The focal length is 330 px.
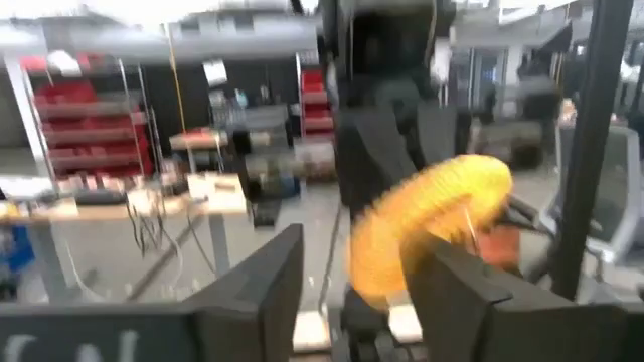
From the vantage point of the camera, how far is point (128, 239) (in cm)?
323.5

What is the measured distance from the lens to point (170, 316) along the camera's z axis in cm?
3.5

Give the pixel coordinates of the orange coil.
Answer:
[428, 221]

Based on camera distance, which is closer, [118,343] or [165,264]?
[118,343]

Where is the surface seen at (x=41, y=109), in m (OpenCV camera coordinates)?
(-3.773, -0.998, 4.298)

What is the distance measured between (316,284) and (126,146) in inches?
140.75

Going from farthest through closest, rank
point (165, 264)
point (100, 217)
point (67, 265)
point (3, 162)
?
point (3, 162), point (165, 264), point (67, 265), point (100, 217)

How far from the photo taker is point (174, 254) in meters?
2.908

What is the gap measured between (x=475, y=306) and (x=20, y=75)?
602.5 centimetres

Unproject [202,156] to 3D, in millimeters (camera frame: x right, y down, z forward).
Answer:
(-1666, -377, 4447)

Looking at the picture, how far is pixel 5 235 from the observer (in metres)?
2.638

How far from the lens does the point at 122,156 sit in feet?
14.793

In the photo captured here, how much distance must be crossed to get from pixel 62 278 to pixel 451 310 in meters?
3.066

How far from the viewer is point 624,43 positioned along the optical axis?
0.458m

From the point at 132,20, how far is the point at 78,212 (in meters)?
3.789

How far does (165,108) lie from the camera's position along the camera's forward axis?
4652 mm

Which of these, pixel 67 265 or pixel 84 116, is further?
pixel 84 116

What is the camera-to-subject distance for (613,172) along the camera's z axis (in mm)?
1561
